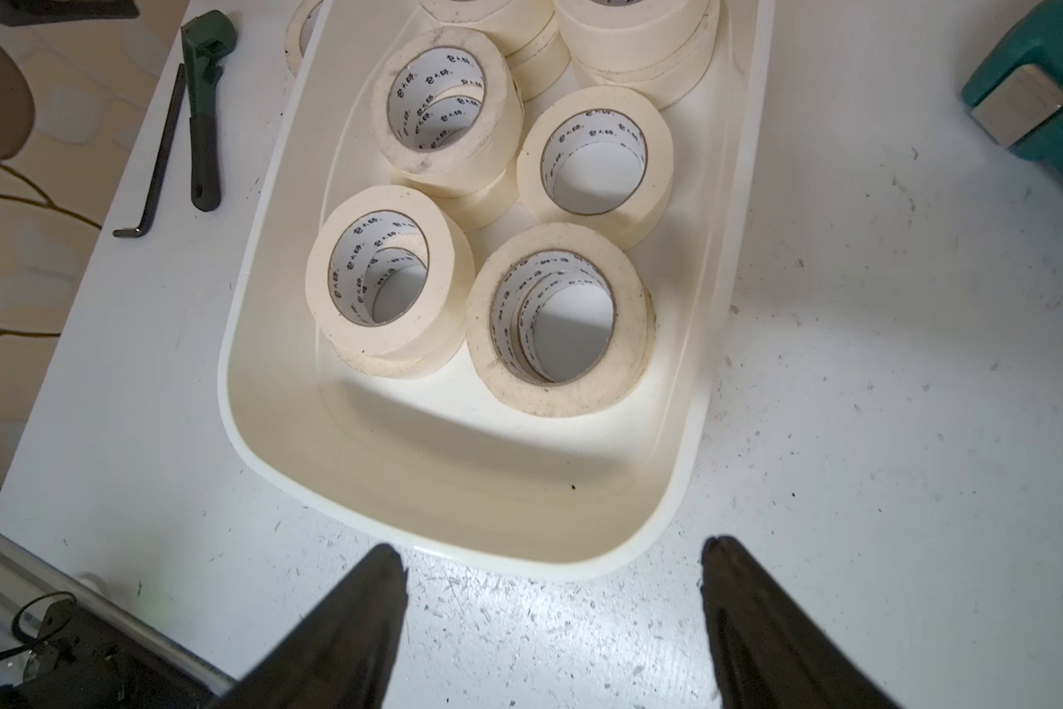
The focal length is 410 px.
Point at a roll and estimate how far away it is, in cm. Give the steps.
Position in the image: (592, 116)
Edge pixels: (526, 137), (671, 184)
Span in the image = sqrt((671 - 526)**2 + (184 - 137)**2) = 152 px
Physical span ~ 11.7 cm
Distance from the camera = focal length * physical span / span in the image = 410 * 11.7 / 152 = 31.6 cm
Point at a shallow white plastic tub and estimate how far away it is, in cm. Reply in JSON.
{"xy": [506, 490], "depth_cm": 31.1}
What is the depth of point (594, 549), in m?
0.219
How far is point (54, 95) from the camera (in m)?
0.478
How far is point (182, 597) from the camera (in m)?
0.365
